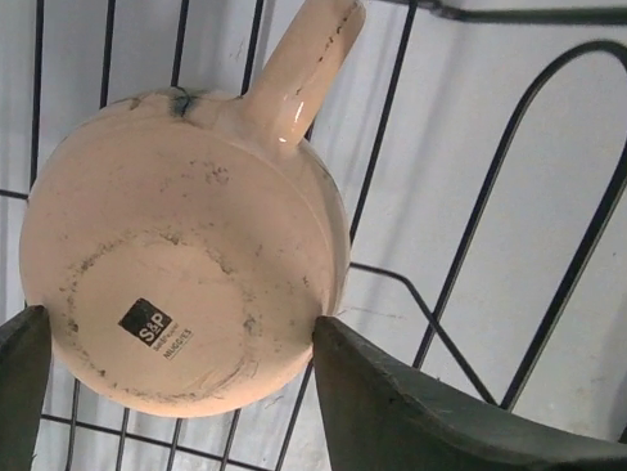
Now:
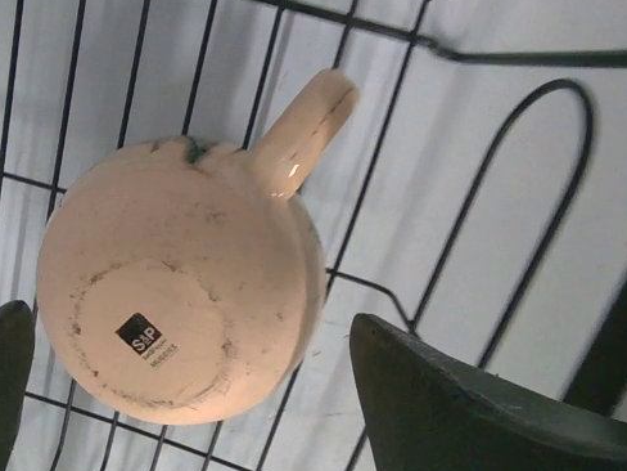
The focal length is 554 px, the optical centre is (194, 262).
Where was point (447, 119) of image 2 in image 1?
[456, 83]
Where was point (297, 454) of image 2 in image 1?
[316, 446]
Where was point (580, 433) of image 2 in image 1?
on the gripper
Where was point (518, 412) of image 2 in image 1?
on the gripper
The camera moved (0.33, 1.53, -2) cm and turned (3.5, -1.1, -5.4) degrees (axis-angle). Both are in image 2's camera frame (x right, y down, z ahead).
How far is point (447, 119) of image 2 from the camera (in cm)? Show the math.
In image 1: (456, 83)
Lens distortion: small
With the camera's turn undone = (456, 83) rotated by (-3.5, 1.1, 5.4) degrees = (479, 144)
Disparity in x = 479 - 447 = 32 px
Pixels from centre = 479 - 194 = 285 px
Depth = (focal length * move right - pixels from centre * move ahead) / disparity = (554 * 0.33 - 285 * (-2)) / 32 = (182.82 - (-570)) / 32 = 752.82 / 32 = 23.5 cm
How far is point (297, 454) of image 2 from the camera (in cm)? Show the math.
In image 1: (316, 446)
Lens distortion: small
With the camera's turn undone = (316, 446) rotated by (-3.5, 1.1, 5.4) degrees = (310, 497)
Disparity in y = 497 - 454 = 43 px
Pixels from centre = 497 - 262 = 235 px
Depth = (focal length * move down - pixels from centre * move ahead) / disparity = (554 * 1.53 - 235 * (-2)) / 43 = (847.62 - (-470)) / 43 = 1317.62 / 43 = 30.6 cm
